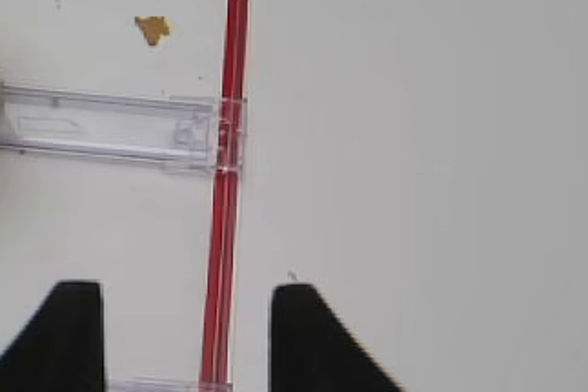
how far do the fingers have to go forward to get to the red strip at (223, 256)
About 22.5 cm.

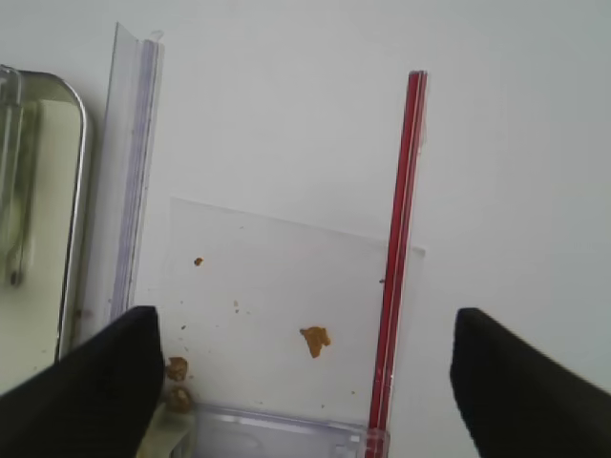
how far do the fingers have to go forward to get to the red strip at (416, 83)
About 18.7 cm.

